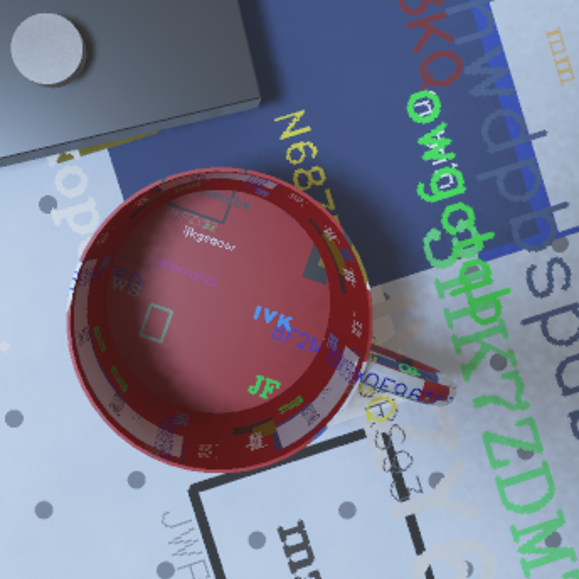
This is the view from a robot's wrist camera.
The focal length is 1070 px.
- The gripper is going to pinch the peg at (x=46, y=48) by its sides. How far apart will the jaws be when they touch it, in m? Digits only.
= 0.023
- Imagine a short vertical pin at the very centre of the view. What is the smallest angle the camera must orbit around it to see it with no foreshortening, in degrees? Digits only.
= 84
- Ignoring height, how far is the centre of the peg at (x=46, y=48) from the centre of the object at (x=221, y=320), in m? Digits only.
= 0.101
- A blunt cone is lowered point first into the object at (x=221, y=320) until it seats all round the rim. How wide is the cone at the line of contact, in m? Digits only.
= 0.088
